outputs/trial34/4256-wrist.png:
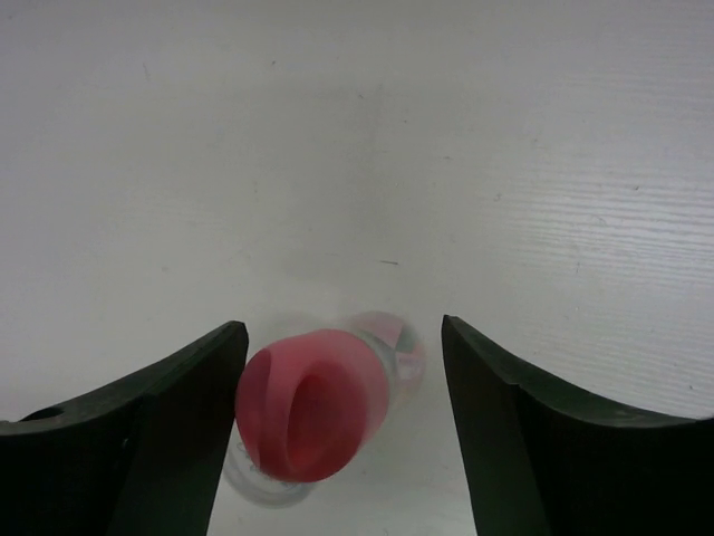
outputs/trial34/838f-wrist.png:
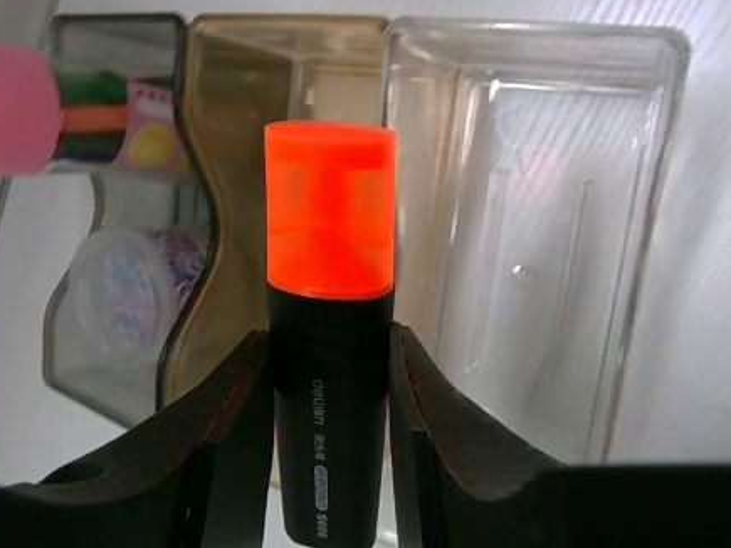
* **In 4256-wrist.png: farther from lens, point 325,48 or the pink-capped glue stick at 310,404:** point 325,48
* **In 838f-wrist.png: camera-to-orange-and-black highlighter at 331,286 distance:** 13 centimetres
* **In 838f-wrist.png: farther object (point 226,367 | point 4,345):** point 4,345
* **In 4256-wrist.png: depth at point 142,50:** 31 centimetres
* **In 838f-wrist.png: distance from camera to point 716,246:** 22 centimetres
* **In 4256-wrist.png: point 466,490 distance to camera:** 23 centimetres
